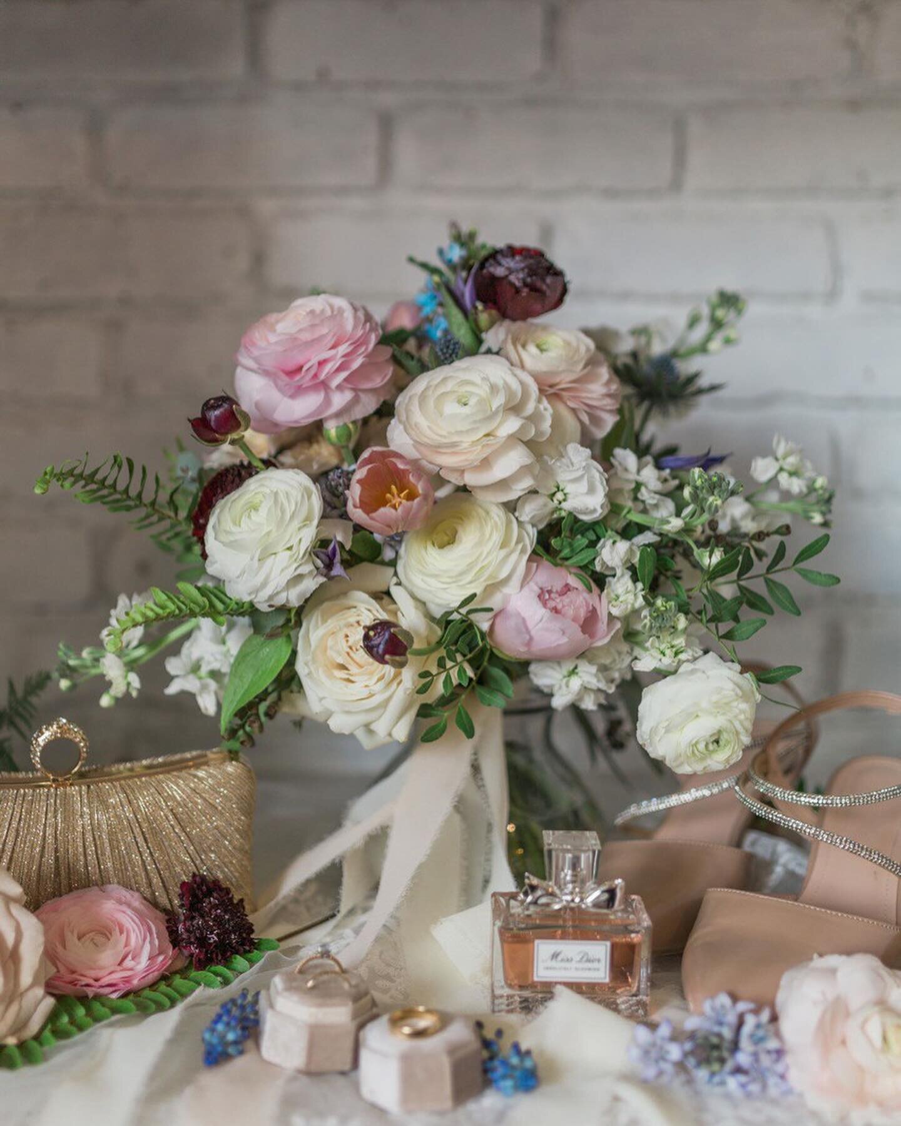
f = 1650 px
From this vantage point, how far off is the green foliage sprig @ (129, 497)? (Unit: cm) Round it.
86
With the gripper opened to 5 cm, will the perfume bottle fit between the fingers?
no
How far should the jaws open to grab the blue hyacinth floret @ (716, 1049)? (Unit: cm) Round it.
4
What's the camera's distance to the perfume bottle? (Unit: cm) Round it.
81
